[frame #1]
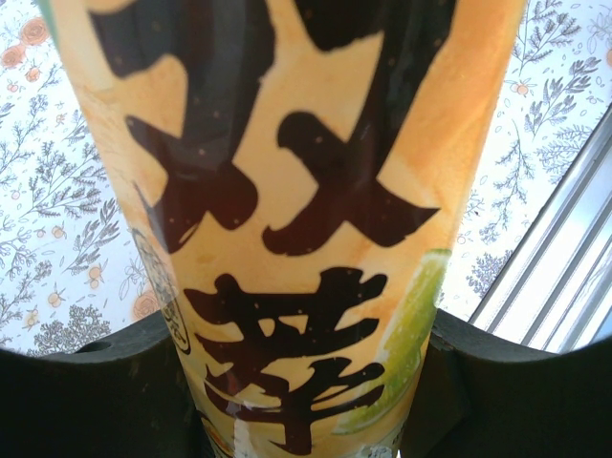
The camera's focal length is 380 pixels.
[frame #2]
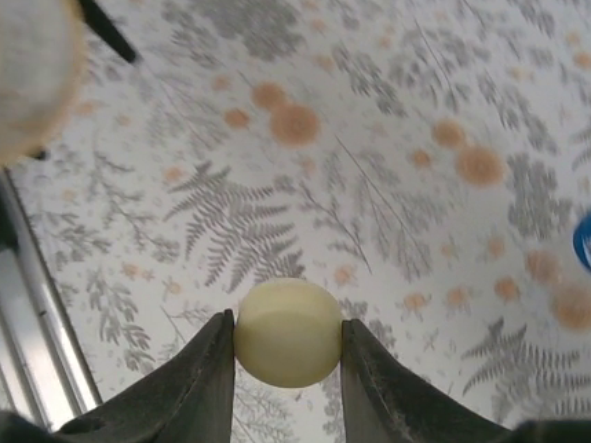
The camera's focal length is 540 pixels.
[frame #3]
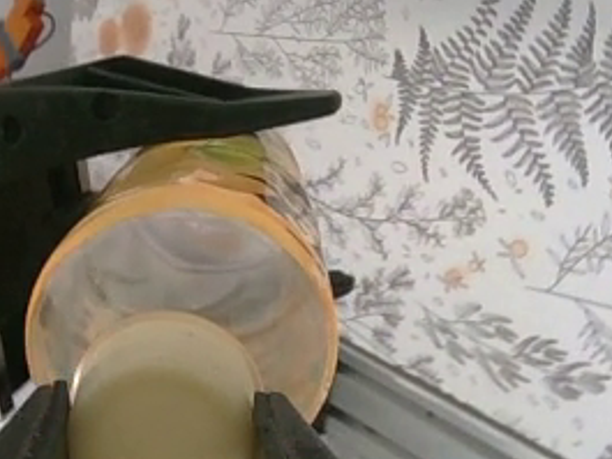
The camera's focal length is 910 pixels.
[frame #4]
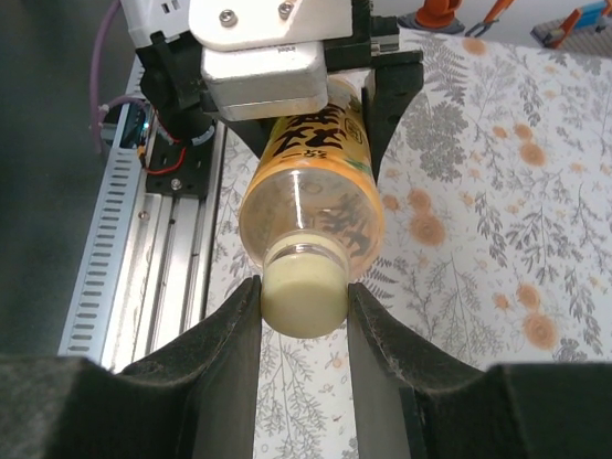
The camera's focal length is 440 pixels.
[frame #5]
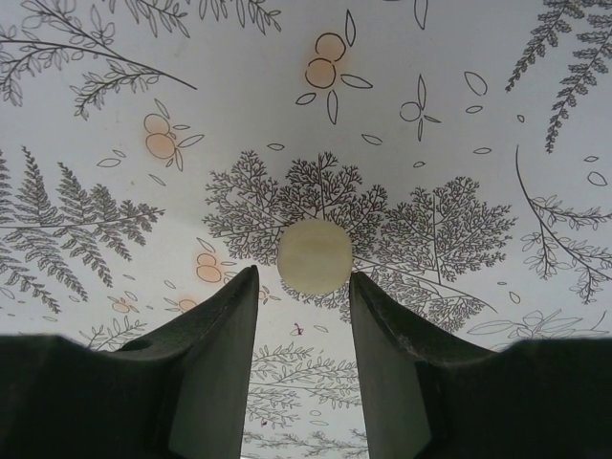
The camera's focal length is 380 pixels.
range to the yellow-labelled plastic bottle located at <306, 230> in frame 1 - 5 cm
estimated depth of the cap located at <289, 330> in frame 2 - 14 cm
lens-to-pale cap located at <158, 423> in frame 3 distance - 14 cm
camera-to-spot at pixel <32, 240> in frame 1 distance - 39 cm
